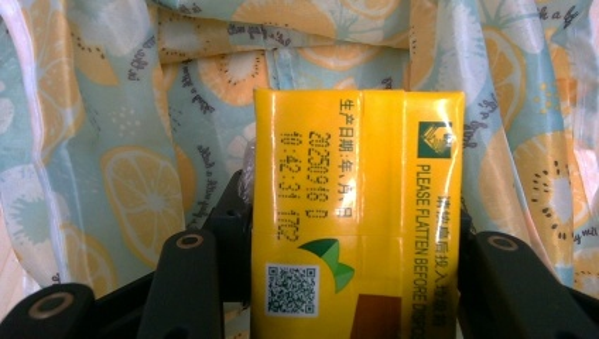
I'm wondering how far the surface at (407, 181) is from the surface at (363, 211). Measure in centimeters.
1.1 centimetres

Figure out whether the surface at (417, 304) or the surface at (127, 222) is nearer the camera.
the surface at (417, 304)

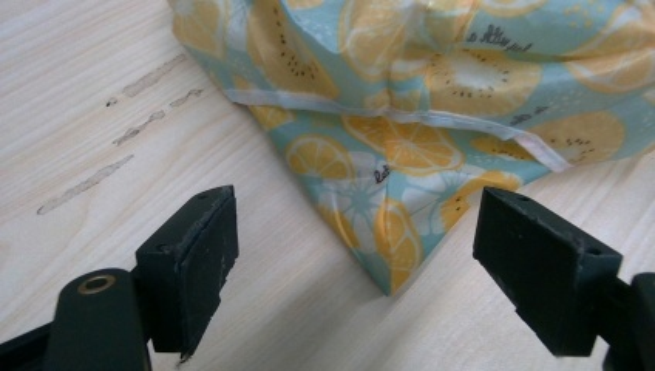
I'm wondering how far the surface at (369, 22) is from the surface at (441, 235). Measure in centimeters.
9.0 centimetres

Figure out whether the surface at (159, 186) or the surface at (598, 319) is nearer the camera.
the surface at (598, 319)

